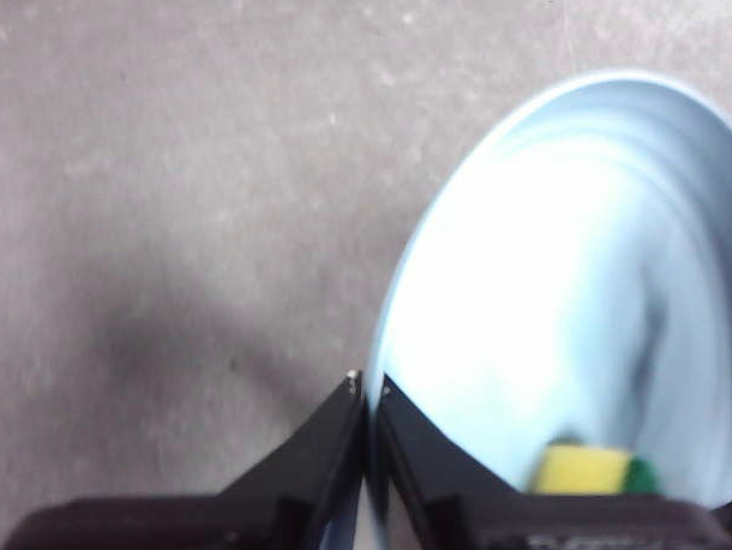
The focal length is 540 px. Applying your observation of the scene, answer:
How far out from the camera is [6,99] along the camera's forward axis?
1.229 ft

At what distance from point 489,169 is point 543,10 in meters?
0.540

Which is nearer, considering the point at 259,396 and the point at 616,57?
the point at 259,396

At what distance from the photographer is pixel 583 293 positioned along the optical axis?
6.81 inches

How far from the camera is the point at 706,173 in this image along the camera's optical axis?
0.181m

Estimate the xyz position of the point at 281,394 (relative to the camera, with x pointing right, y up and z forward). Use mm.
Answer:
(-49, -69, 315)

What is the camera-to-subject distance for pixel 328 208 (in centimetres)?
39.3

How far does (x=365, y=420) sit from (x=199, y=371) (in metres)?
0.217

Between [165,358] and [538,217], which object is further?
[165,358]

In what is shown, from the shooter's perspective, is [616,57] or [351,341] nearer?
[351,341]

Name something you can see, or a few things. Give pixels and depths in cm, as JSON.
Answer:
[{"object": "sponge", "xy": [580, 471], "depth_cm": 16.4}, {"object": "plate", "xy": [550, 304], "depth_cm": 16.8}]

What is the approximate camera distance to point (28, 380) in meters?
0.289

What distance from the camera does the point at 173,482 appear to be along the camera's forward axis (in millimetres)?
280

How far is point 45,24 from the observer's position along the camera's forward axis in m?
0.415

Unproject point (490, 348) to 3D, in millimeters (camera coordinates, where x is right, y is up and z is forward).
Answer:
(36, -21, 157)

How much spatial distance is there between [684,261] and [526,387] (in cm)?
7.5

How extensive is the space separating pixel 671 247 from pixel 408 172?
0.266 metres

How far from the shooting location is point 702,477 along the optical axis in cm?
17.8
